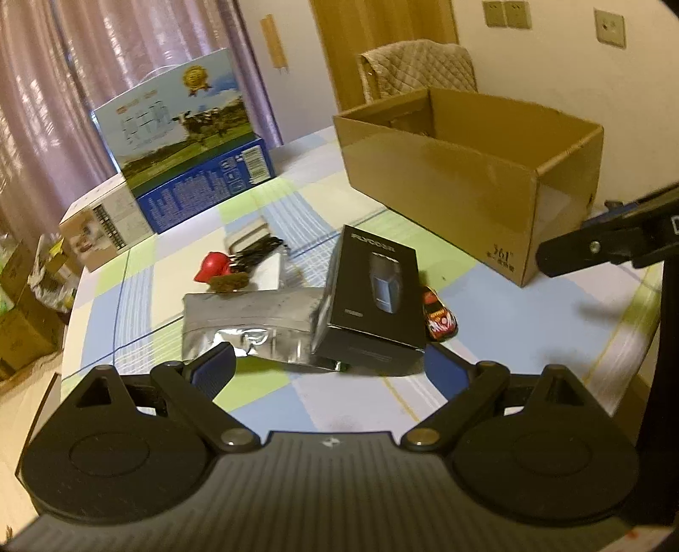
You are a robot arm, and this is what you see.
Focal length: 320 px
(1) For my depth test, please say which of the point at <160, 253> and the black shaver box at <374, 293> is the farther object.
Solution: point at <160, 253>
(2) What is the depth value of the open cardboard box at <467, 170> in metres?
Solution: 0.263
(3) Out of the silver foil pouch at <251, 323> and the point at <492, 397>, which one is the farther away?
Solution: silver foil pouch at <251, 323>
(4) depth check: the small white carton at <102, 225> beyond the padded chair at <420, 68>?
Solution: no
